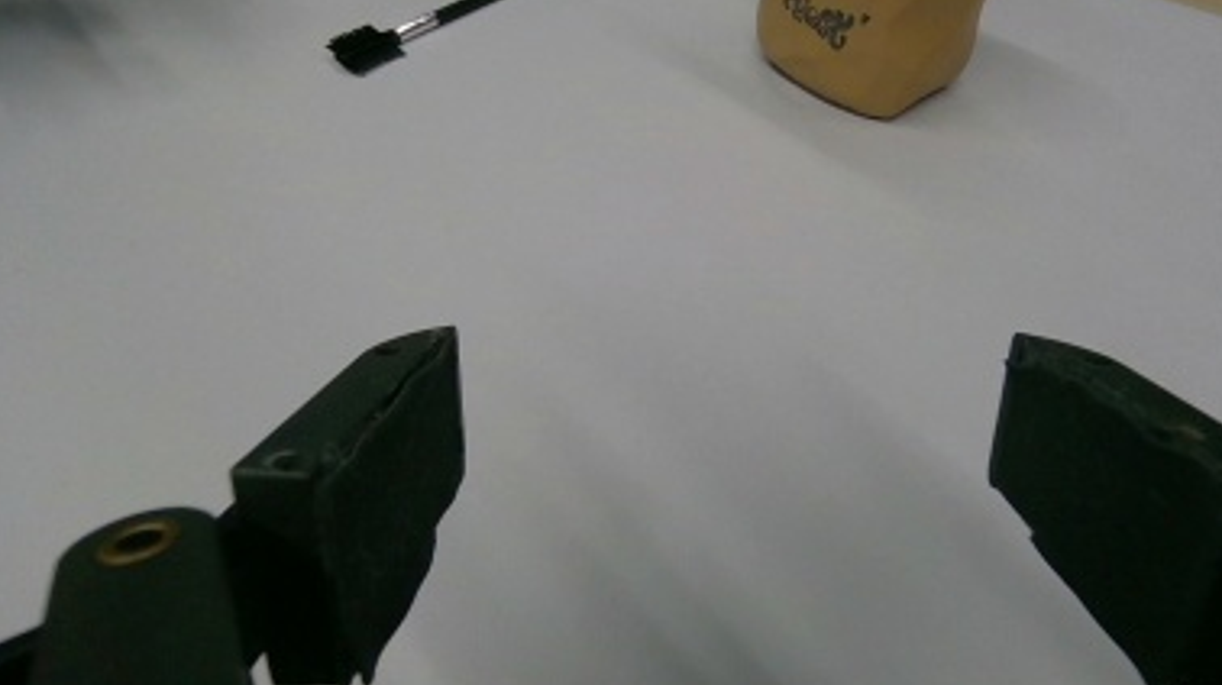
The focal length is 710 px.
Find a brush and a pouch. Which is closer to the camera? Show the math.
Brush: at (463, 4), depth ≈ 33.4 cm
Pouch: at (880, 11), depth ≈ 24.2 cm
Compare the depths: 24.2 < 33.4
Closer to the camera: pouch
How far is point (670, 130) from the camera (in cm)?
26.7
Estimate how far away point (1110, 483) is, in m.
0.08
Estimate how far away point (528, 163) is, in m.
0.25
